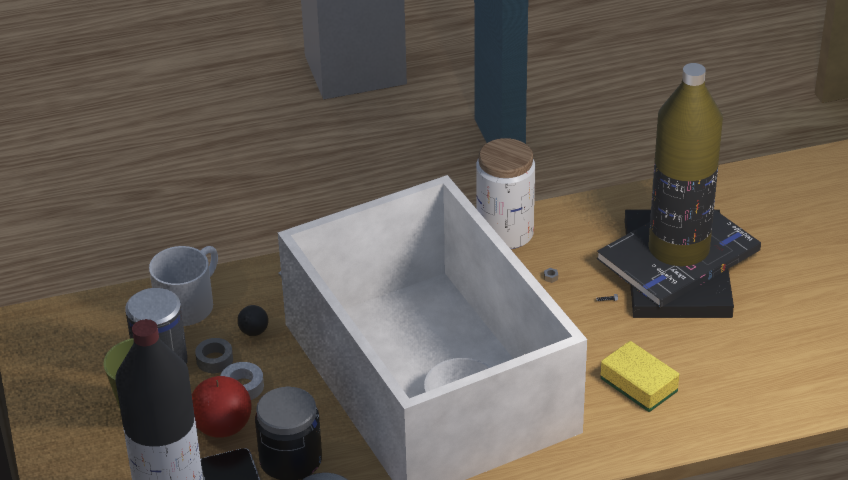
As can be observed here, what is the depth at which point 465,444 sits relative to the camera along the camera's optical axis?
2517 mm

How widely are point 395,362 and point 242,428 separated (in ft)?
0.772

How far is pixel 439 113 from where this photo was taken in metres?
4.473

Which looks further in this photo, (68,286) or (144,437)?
(68,286)

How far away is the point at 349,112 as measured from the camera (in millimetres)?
4482

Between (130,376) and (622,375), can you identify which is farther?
(622,375)

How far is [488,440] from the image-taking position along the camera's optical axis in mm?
2534

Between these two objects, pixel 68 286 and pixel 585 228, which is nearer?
pixel 585 228

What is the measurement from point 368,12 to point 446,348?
1789mm

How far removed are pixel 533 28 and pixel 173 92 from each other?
2.857ft

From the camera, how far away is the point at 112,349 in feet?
8.599

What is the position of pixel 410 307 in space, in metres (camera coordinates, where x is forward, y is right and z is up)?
(2.808, -0.019, -0.096)

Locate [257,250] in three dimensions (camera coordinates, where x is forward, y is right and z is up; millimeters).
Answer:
(4124, -347, -22)

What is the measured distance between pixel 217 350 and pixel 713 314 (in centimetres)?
69.6

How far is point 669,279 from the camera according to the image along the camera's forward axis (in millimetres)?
2789

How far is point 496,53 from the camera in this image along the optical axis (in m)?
4.144

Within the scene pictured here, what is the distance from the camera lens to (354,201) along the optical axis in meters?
4.240

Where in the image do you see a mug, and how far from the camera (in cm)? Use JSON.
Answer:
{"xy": [186, 279], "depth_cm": 284.1}

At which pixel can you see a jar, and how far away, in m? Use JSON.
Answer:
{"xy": [288, 433], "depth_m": 2.504}
